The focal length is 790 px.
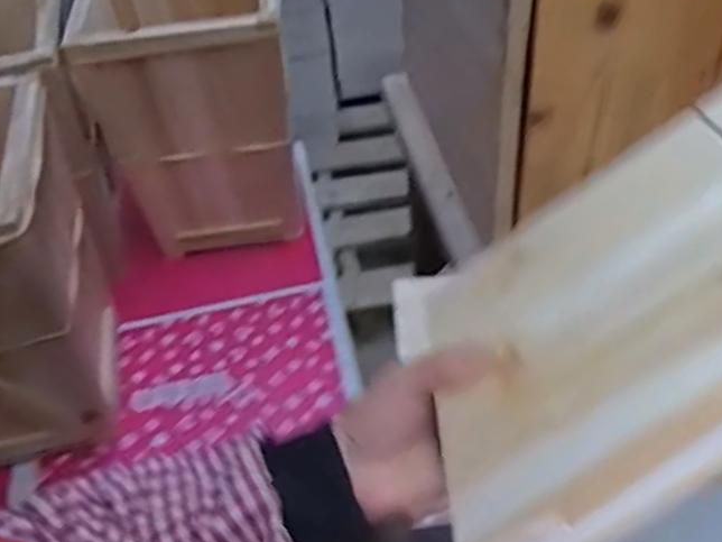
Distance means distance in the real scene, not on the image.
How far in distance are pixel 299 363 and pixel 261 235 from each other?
0.702ft

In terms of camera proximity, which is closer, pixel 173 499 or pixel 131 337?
pixel 173 499

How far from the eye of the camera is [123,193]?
1.06 meters

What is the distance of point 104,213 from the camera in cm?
105.9

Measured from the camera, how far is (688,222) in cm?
37.1

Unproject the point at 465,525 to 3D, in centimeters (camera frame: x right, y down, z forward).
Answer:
(4.6, 10.9, 34.8)

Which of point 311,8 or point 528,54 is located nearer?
point 528,54

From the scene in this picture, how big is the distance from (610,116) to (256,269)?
0.65 meters

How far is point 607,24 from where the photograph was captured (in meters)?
0.57

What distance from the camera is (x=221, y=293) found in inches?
45.61

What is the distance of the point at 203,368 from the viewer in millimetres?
1054

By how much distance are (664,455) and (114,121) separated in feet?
2.74

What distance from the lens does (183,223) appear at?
1113mm

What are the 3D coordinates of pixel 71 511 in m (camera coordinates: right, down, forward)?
(-0.148, 0.122, 0.428)

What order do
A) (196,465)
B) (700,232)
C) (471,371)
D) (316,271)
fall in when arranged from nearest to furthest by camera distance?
(700,232) < (471,371) < (196,465) < (316,271)

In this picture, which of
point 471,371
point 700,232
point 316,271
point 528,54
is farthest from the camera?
point 316,271

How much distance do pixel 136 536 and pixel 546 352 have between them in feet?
0.77

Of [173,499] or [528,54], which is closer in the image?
[173,499]

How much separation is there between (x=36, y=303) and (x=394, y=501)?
1.577 ft

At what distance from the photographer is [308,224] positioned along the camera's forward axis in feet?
3.77

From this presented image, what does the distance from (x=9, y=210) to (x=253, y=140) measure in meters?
0.39

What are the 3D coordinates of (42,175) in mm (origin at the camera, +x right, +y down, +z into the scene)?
(-311, -96, 789)

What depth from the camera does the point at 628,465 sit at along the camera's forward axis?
31.4cm
